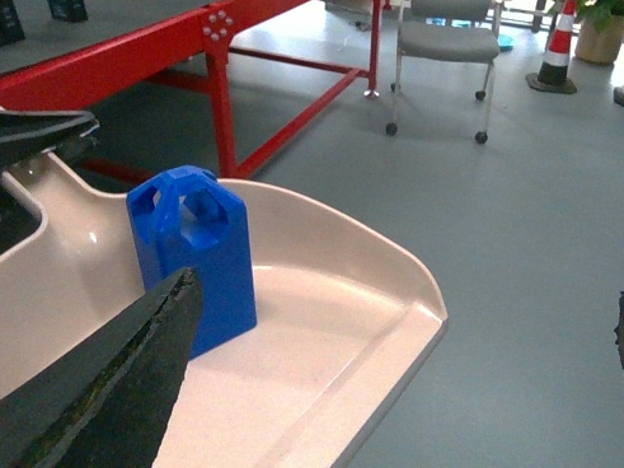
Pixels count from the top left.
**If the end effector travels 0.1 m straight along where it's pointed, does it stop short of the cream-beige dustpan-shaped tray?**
No.

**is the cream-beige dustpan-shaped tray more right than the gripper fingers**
No.

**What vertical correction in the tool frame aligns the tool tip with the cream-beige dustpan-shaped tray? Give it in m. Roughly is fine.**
0.15 down

